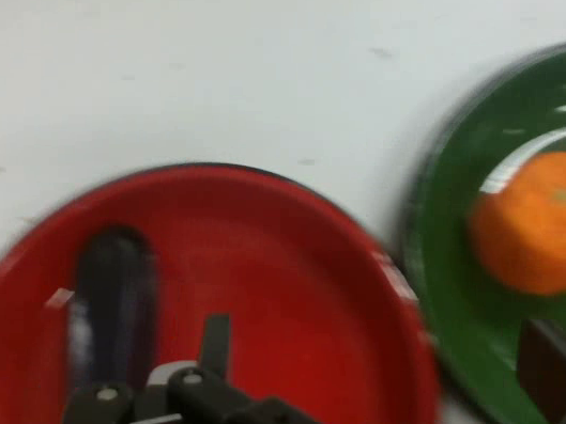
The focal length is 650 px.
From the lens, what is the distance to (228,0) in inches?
16.26

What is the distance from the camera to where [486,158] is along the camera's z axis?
1.124 ft

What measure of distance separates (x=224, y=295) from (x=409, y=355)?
102 millimetres

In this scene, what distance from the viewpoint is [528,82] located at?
340 mm

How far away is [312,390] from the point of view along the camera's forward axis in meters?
0.322

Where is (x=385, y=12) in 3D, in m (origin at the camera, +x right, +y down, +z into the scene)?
(0.062, -0.121, 0.395)

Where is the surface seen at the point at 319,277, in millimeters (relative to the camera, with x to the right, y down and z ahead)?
(19, 34, 337)

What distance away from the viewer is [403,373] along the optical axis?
0.982ft

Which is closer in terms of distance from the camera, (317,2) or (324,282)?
(324,282)

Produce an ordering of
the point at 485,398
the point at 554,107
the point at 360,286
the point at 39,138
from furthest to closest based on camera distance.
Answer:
the point at 39,138 > the point at 554,107 > the point at 360,286 > the point at 485,398

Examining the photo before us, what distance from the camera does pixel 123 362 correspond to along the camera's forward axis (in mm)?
297

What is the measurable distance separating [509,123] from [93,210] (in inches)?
8.71

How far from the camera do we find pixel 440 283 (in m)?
0.310

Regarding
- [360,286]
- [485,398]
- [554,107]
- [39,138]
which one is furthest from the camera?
[39,138]

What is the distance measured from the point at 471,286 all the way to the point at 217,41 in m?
0.211

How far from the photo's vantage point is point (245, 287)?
0.344 meters

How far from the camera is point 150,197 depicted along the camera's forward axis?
0.337 meters

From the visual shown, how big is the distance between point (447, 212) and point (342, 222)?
5.5cm

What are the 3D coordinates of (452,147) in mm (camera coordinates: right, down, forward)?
(84, -32, 326)

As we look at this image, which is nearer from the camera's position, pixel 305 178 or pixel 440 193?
pixel 440 193

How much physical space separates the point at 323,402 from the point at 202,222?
0.369ft

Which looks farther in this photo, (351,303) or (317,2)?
(317,2)

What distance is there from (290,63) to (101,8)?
135mm
